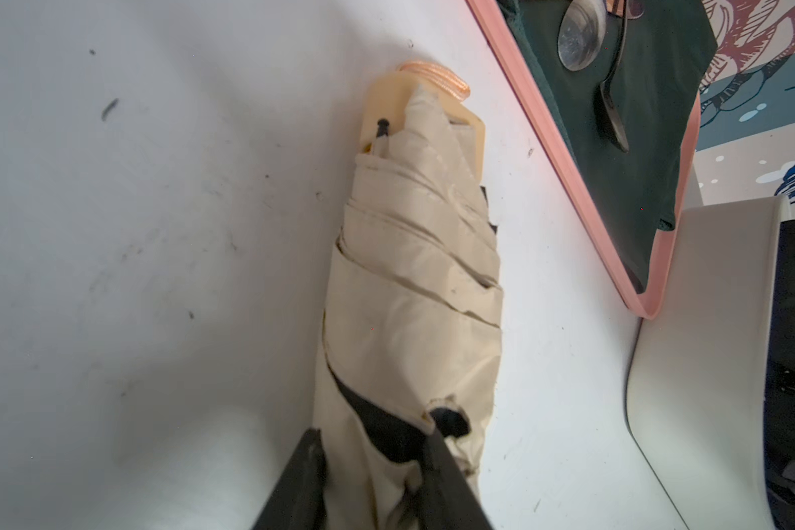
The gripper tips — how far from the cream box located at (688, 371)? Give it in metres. Roughly 0.297m.
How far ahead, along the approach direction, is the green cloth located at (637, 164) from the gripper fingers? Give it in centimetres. Roughly 21.0cm.
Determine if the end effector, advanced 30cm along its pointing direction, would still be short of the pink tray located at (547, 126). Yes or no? No.
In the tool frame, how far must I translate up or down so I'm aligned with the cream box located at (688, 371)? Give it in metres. Down 0.108m.
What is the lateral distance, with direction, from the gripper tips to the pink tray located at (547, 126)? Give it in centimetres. Right 9.7cm.
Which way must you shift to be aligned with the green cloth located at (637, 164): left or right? Right.
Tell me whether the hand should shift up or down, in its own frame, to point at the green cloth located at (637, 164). Up.
